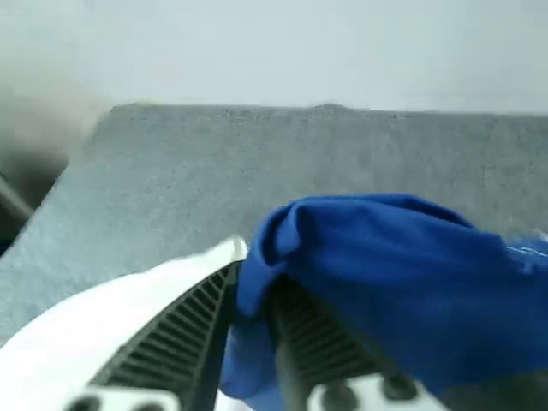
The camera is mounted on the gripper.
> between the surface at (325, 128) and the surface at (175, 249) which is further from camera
surface at (325, 128)
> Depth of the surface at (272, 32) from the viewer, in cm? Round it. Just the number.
48
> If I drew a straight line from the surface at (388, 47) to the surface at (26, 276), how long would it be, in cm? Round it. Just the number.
52
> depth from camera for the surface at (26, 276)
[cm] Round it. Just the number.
47
